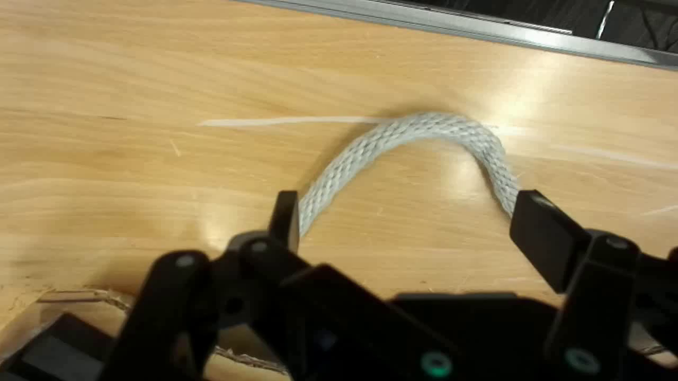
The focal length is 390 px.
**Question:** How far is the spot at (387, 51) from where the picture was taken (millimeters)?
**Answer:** 247 millimeters from the camera.

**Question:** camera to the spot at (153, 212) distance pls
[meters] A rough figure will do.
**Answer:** Close to 0.26 meters.

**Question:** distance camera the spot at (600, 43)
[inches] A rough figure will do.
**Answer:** Close to 11 inches.

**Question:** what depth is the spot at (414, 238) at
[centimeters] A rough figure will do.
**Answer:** 31 centimeters.

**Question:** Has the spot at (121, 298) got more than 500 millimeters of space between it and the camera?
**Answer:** No.

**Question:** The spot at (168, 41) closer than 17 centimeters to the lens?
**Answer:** No.

